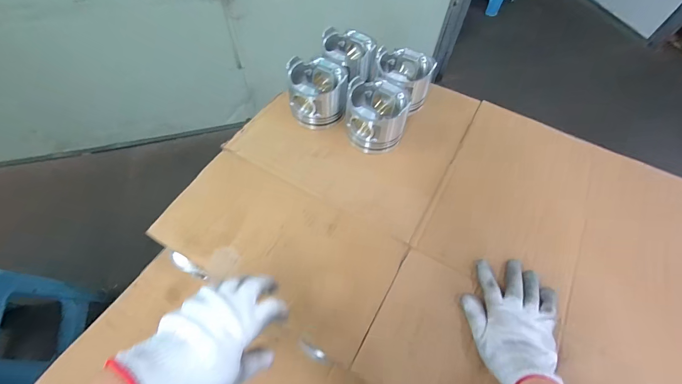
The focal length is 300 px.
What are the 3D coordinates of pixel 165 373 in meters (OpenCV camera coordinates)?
(-0.134, 0.139, 0.231)

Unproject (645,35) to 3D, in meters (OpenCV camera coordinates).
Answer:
(1.848, -0.948, 1.830)

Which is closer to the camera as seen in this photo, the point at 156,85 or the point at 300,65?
the point at 300,65

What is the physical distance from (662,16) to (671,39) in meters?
0.14

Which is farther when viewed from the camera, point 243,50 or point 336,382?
point 243,50

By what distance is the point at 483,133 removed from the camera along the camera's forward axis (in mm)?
595

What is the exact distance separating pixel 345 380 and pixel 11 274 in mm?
933

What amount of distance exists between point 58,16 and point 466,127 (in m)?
1.49

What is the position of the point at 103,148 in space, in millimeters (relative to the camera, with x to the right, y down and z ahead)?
(-1161, -214, 1475)

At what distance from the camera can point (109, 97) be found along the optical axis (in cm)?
140.1

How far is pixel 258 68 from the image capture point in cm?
130.5

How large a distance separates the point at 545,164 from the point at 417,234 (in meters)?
0.29

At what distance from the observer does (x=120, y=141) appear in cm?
149.7

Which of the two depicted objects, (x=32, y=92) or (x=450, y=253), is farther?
(x=32, y=92)

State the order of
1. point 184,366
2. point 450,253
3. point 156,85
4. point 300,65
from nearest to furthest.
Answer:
point 184,366
point 450,253
point 300,65
point 156,85

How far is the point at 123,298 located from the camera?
0.54 metres

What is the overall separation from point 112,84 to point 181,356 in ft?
5.21

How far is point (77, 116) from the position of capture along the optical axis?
1399 mm

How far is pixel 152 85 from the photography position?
141.9cm

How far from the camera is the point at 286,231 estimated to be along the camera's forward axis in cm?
50.1

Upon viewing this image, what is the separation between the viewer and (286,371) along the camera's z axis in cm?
48.6

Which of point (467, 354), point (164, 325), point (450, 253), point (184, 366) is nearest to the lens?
point (184, 366)

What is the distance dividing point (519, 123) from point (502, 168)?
0.13 metres
